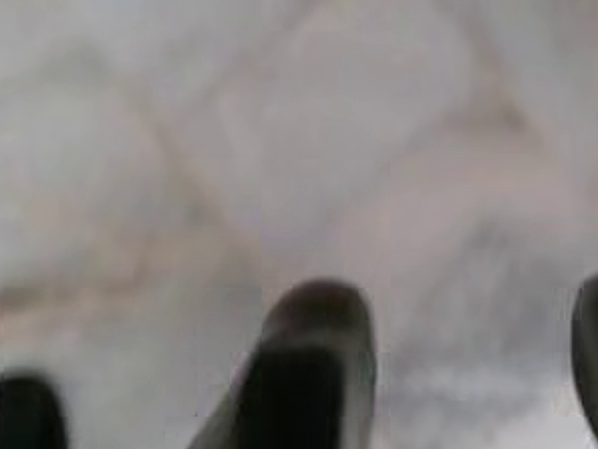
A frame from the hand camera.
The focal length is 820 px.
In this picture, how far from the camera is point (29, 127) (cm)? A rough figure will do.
approximately 71 cm

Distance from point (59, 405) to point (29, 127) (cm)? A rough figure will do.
approximately 23 cm

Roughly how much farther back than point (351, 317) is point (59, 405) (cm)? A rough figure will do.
approximately 57 cm

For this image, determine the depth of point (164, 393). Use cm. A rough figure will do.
approximately 66 cm

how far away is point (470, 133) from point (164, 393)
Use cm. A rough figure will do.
approximately 33 cm

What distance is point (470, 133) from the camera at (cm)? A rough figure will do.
approximately 68 cm

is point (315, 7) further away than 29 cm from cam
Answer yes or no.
yes

